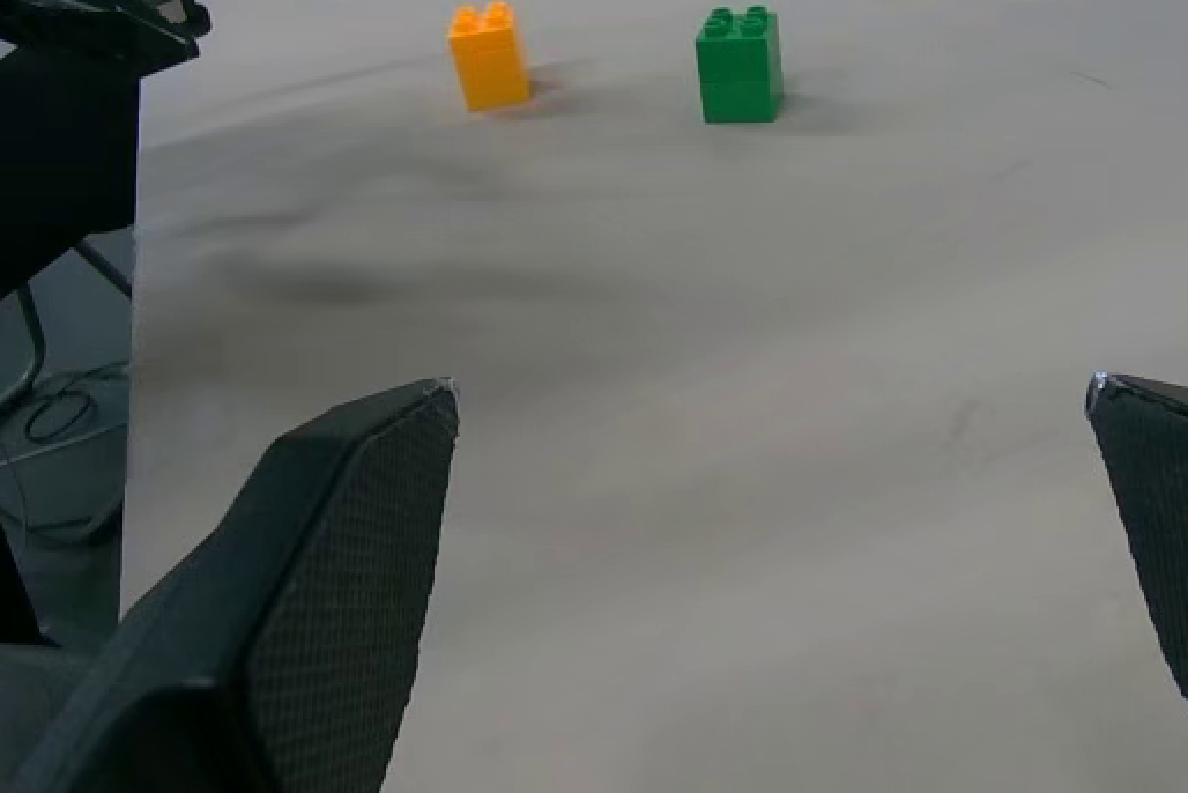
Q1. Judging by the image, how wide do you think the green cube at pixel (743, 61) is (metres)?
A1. approximately 0.035 m

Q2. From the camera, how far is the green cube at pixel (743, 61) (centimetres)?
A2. approximately 37.4 cm

